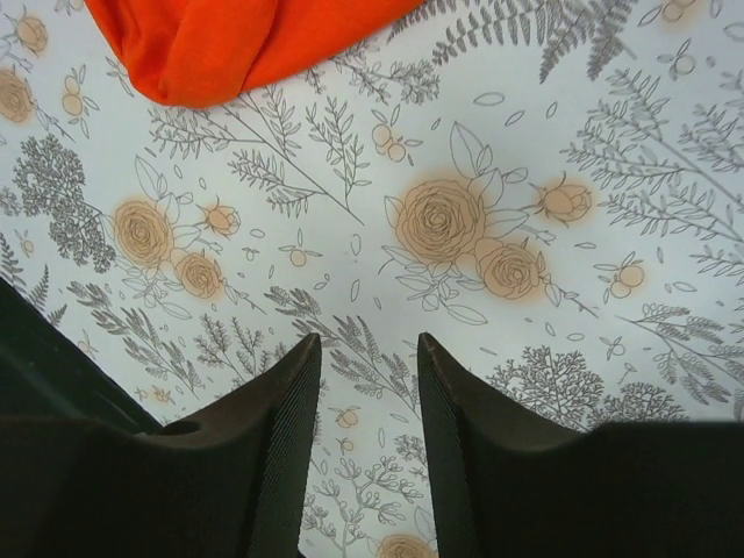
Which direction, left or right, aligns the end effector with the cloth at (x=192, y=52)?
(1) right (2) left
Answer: 2
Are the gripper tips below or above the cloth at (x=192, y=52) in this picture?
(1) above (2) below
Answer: 2
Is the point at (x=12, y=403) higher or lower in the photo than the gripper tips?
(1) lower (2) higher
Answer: 1
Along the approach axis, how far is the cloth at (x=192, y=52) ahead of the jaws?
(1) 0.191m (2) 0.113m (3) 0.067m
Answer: 2
